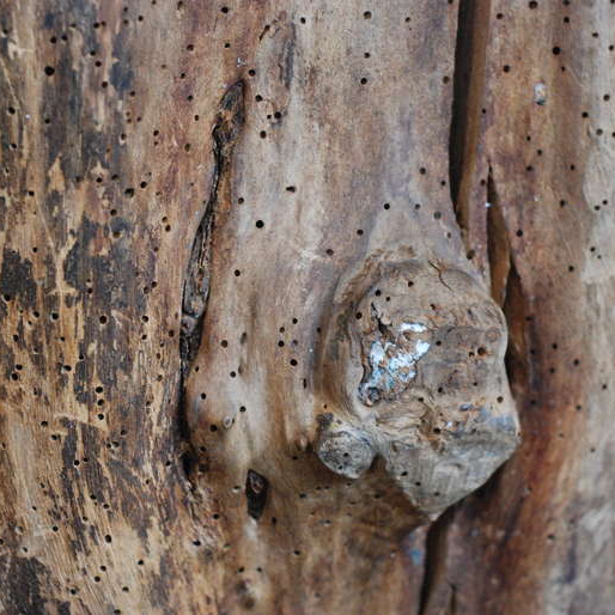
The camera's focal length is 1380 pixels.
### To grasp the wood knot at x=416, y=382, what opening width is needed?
5.4 cm.

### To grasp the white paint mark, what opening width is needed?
1.5 cm.

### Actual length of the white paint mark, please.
2.8 cm.

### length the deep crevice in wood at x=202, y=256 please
11.6 cm.

